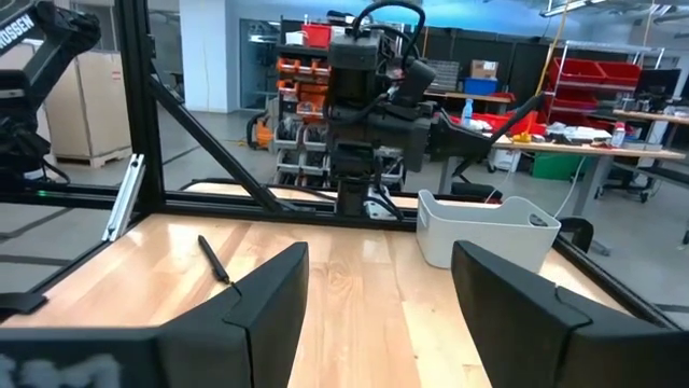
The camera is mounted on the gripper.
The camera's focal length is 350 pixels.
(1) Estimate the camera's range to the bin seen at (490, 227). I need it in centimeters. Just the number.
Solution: 48.9
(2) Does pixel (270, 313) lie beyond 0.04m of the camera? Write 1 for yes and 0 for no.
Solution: 1
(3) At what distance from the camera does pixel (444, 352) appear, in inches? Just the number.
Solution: 14.1
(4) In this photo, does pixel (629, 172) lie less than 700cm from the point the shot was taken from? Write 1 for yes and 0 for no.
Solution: 1
